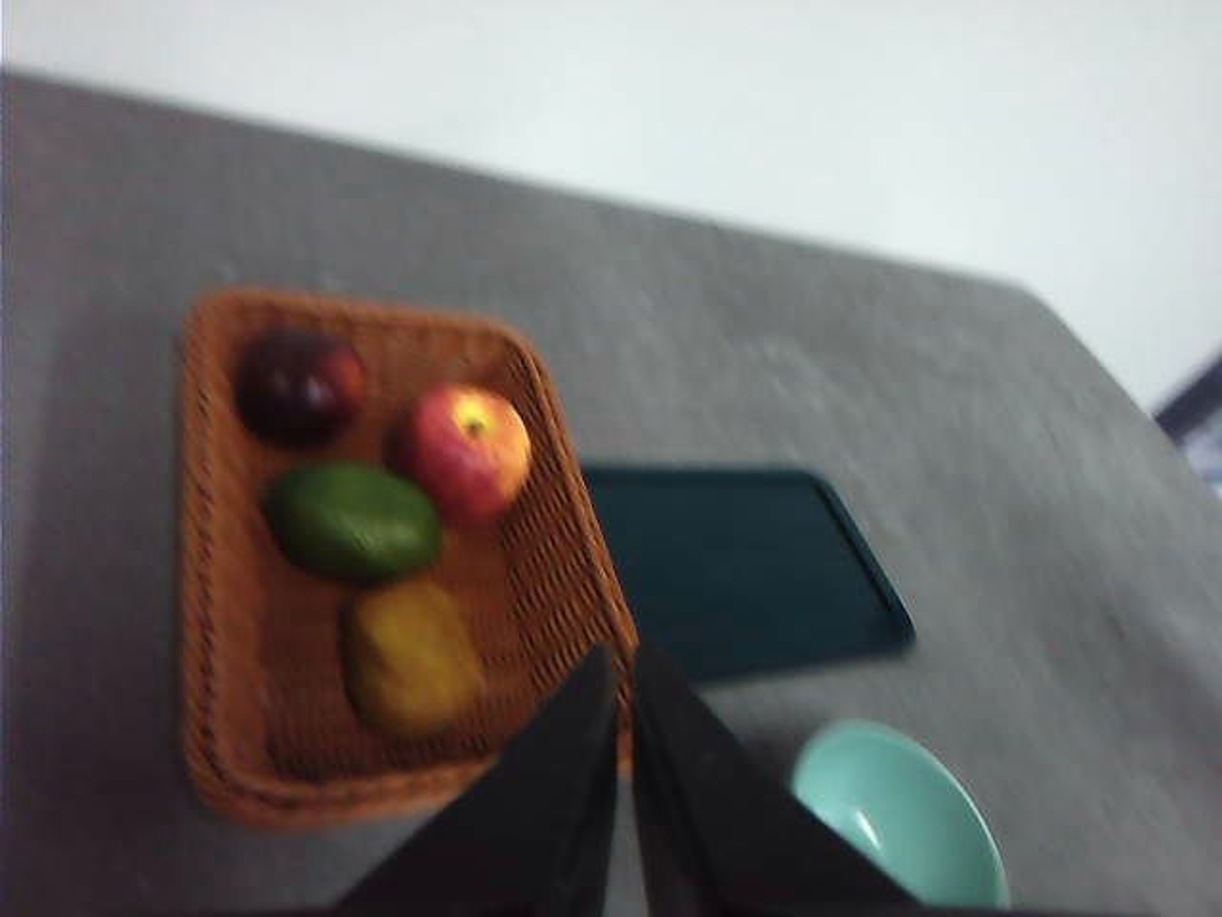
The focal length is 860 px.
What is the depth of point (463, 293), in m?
0.647
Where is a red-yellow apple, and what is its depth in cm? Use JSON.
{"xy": [464, 444], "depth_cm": 44.1}
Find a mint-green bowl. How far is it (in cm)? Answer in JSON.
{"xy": [881, 791], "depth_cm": 47.3}
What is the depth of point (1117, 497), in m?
0.889
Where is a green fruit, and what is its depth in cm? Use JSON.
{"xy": [350, 520], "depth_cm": 40.3}
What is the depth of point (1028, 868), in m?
0.517
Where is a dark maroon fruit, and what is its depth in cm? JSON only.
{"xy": [298, 377], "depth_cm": 43.8}
